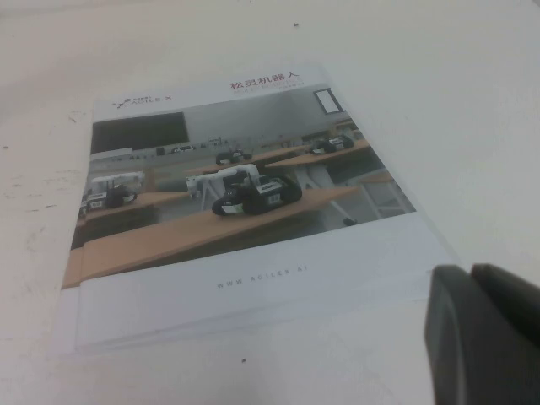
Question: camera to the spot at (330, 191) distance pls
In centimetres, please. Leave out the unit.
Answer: 34.9

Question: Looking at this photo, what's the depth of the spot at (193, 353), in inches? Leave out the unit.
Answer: 10.3

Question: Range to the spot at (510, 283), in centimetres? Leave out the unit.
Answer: 10.1

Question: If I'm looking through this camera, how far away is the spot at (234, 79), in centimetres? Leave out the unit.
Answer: 49.7

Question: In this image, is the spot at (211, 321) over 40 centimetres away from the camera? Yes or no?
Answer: No

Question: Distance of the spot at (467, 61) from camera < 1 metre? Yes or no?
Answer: Yes

